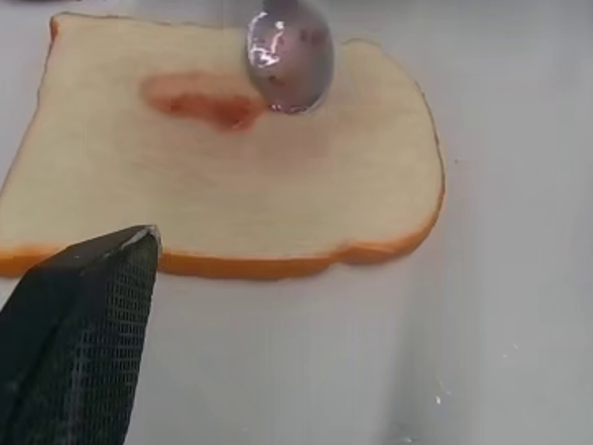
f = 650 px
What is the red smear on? The red smear is on the slice of bread.
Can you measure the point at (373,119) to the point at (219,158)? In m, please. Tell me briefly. They're about 0.057 metres apart.
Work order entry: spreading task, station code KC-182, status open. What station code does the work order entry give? KC-182
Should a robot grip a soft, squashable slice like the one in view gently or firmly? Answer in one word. Gently
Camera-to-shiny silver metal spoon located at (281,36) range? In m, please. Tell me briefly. Around 0.209 metres.
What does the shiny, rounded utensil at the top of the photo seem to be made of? Shiny metal
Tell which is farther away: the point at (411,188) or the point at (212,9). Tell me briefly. I think the point at (212,9).
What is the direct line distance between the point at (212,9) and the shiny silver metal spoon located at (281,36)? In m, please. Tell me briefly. Roughly 0.068 metres.
